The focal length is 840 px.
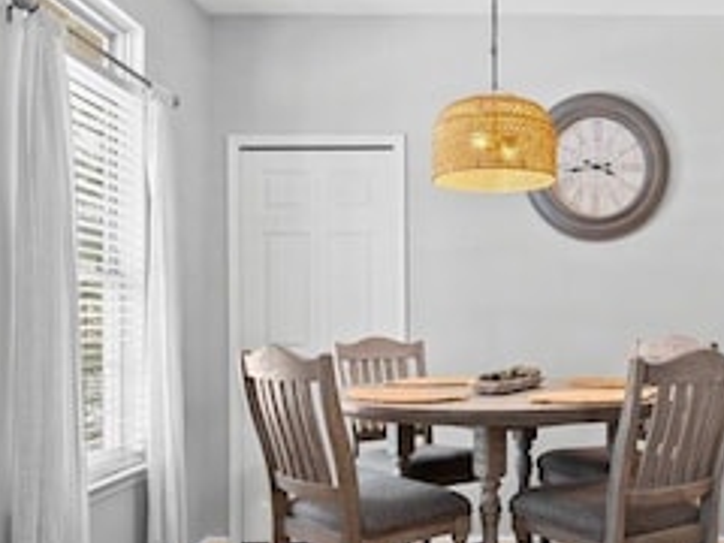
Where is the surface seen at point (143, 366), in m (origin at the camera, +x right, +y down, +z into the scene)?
(-0.86, 0.40, 3.60)

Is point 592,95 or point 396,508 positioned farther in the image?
point 592,95

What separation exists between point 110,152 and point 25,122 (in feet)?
2.67

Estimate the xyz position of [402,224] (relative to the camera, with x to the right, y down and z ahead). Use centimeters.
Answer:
(23, -23, 421)

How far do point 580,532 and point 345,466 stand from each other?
69 cm

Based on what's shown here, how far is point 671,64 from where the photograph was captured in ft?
13.3

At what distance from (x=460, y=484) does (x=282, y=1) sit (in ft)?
8.04

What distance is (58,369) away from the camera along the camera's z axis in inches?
105

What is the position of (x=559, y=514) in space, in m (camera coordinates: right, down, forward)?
(0.58, 0.71, 2.33)

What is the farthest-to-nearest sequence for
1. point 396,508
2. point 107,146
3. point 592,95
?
point 592,95, point 107,146, point 396,508

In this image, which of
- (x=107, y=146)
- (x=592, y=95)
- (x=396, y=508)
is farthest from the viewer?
(x=592, y=95)

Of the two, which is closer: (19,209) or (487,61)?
(19,209)

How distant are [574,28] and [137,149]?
2.15 meters

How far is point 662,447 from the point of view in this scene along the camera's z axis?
2153mm

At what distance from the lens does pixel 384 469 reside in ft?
10.2

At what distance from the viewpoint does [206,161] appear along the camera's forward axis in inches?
171

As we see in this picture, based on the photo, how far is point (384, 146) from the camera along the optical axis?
425 centimetres

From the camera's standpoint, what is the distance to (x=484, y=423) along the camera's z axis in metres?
2.31

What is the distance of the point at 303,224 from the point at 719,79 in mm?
2214

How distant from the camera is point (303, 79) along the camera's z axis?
14.3 ft

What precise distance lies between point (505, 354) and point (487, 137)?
163 centimetres

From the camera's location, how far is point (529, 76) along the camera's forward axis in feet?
13.7

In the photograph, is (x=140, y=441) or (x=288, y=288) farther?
(x=288, y=288)
